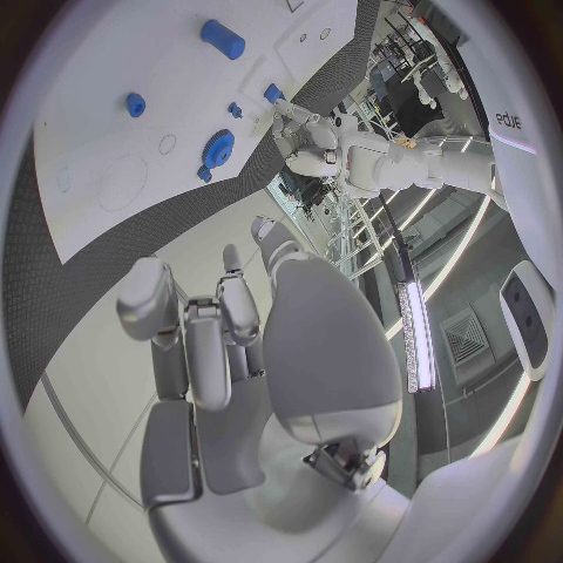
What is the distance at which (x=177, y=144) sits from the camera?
153 mm

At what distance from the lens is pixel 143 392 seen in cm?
77.2

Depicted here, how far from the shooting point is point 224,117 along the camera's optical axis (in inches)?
7.20

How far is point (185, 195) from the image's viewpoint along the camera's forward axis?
268mm

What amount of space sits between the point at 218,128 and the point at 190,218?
0.23 metres

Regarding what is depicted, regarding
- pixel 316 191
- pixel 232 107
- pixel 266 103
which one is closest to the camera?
pixel 232 107

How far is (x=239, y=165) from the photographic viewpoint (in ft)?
1.21

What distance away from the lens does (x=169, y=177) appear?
0.19 m

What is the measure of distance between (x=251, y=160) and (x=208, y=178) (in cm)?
20.3

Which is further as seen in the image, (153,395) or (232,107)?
(153,395)

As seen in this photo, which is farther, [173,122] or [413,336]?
[413,336]

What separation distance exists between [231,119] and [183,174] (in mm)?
106

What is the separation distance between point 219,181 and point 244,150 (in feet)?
0.28

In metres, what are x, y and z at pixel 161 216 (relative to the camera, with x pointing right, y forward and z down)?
(-0.213, 0.241, -0.097)

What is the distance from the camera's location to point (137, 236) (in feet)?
0.69

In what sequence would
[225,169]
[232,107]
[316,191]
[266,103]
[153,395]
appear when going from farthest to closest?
1. [316,191]
2. [153,395]
3. [225,169]
4. [266,103]
5. [232,107]

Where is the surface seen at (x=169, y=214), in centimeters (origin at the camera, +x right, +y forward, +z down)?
(-21.1, 26.3, -10.7)

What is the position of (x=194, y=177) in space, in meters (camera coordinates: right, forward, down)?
(-0.149, 0.243, -0.152)

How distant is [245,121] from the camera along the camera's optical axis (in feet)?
0.74

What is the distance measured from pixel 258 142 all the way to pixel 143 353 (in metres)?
1.24

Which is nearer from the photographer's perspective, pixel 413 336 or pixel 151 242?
pixel 151 242

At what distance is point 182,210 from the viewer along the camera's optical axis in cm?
30.1
